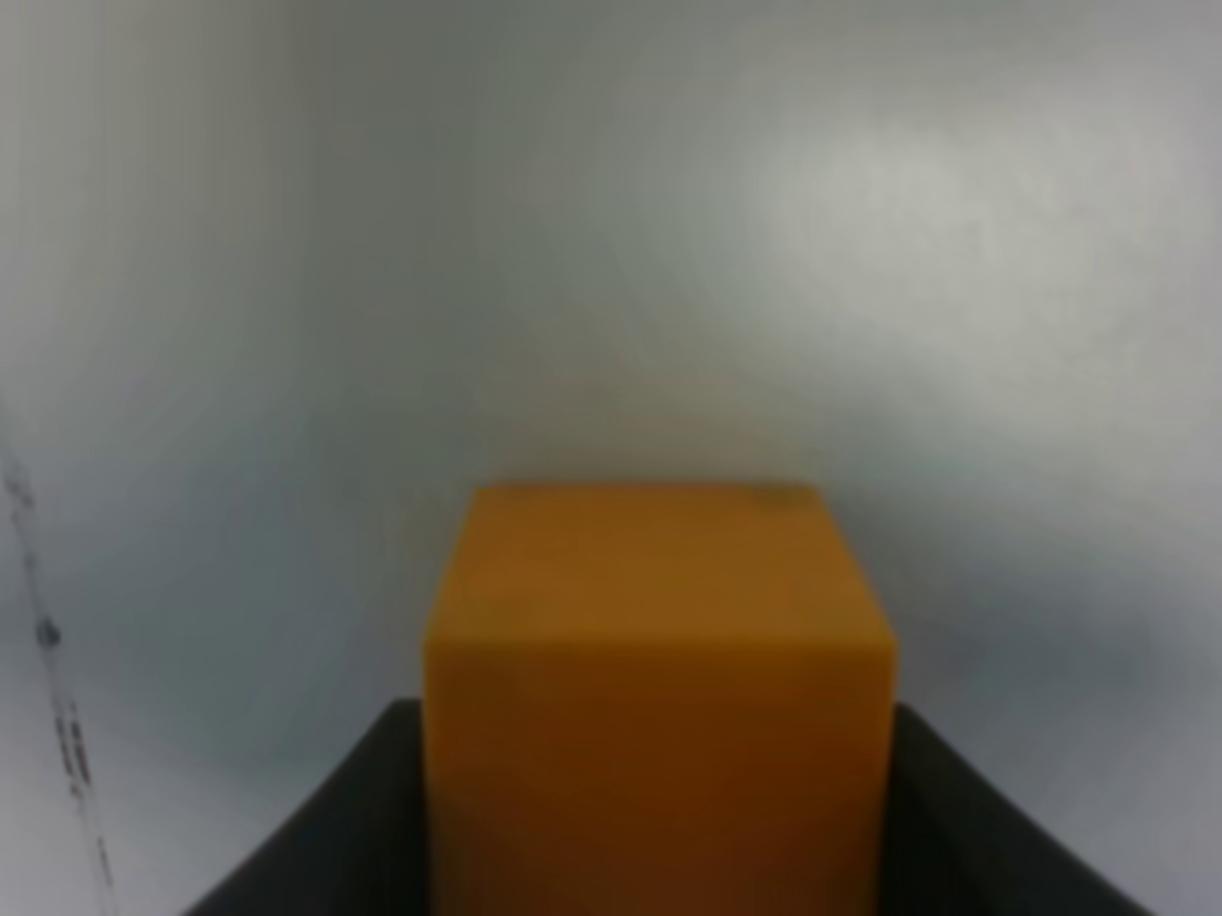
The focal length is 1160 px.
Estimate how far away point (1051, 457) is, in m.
0.127
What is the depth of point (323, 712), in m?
0.147
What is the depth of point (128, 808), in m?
0.154
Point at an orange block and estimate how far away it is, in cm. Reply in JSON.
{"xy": [659, 663], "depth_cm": 10.0}
